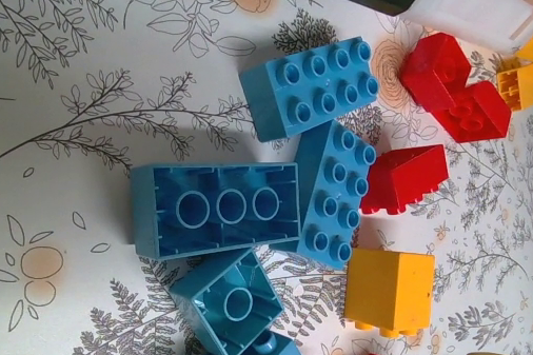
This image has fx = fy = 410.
Can you estimate how wide the orange-yellow brick at (389, 292) actually is (mm)?

44 mm.

Let me know whether one of the loose legos exceeds 60 mm in width.

Nope.

Hey, which is nearer the camera, the red wedge or the small blue brick at (233, 302)?

The small blue brick.

Can you tell me which is farther away, the white bin or the floral table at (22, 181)?

The white bin.

